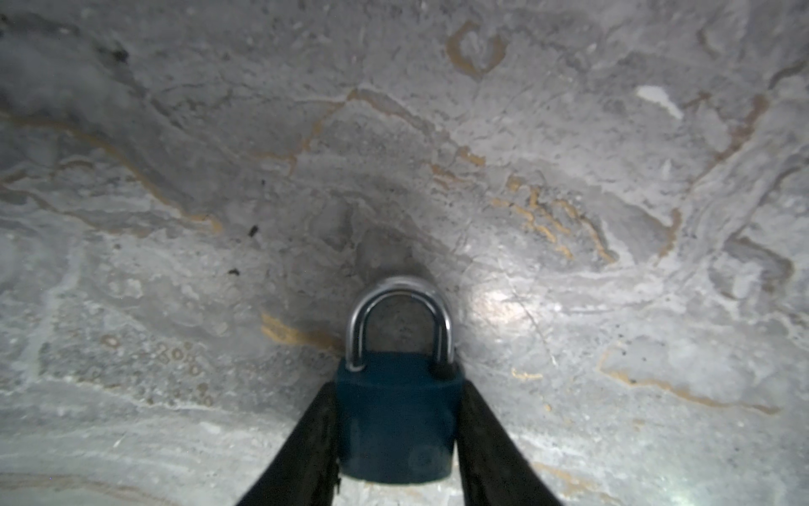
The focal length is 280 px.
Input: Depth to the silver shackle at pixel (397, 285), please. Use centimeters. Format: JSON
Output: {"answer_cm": 8.2}
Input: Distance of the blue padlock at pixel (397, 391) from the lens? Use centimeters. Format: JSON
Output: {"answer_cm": 7.9}
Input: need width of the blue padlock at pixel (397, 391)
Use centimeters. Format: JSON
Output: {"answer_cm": 3.6}
